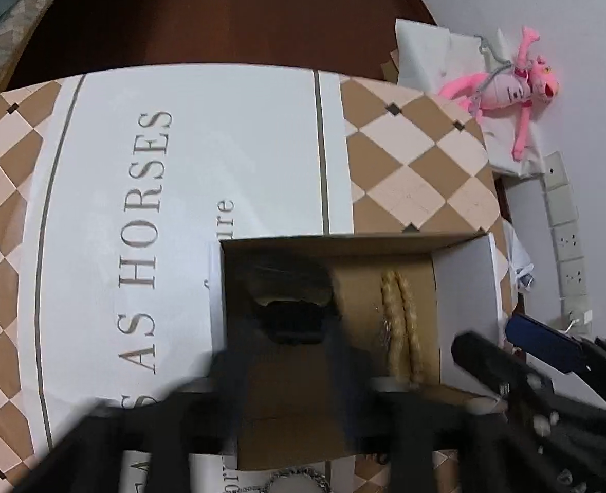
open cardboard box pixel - [464, 284]
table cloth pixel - [182, 182]
